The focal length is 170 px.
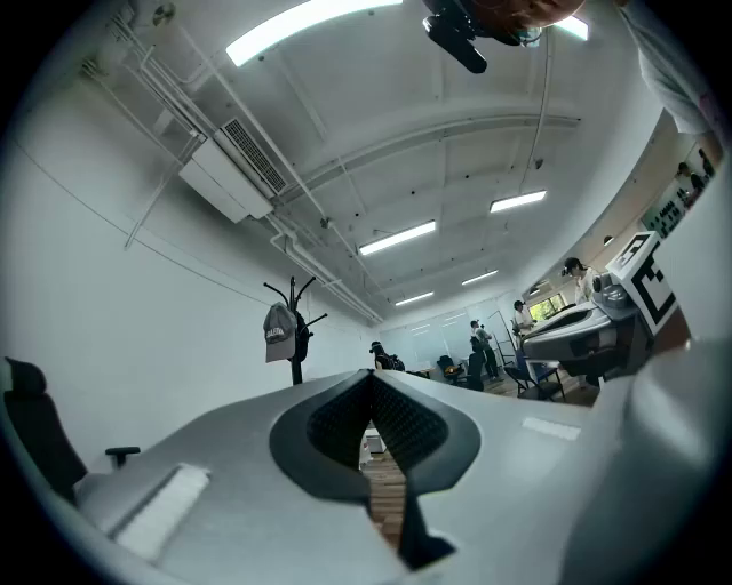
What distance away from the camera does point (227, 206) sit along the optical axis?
139.8cm

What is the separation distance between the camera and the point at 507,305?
462.3 centimetres

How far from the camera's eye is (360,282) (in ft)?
15.450

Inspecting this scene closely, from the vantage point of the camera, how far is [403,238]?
240.5 cm

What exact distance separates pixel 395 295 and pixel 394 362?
324.3 cm

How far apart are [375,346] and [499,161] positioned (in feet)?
12.467

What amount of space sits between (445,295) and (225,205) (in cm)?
566.5

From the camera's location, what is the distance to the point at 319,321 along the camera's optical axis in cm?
305.2

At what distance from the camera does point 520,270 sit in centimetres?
472.3

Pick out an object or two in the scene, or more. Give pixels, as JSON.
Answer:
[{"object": "rack", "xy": [297, 331]}]

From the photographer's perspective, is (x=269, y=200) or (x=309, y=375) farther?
(x=309, y=375)

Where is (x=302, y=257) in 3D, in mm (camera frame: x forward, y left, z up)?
(2315, 902, 429)

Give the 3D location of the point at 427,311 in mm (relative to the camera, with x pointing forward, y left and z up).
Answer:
(5274, -1903, -735)

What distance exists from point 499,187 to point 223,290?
4.678 m

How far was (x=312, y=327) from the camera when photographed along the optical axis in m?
2.798

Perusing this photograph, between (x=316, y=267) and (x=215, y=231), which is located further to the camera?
(x=316, y=267)

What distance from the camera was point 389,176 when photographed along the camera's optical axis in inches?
89.45

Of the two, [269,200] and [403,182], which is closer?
[269,200]
